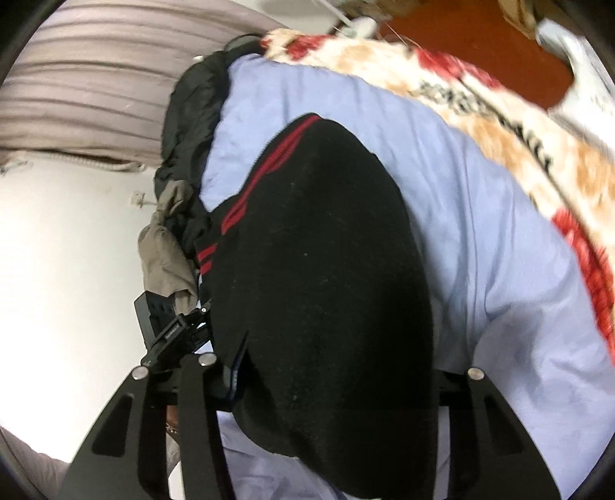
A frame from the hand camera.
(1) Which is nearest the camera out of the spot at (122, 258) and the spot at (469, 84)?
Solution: spot at (469, 84)
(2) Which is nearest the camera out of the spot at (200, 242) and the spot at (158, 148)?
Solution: spot at (200, 242)
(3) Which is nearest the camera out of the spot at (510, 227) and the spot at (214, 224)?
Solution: spot at (510, 227)
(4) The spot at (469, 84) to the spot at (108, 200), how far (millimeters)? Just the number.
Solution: 1597
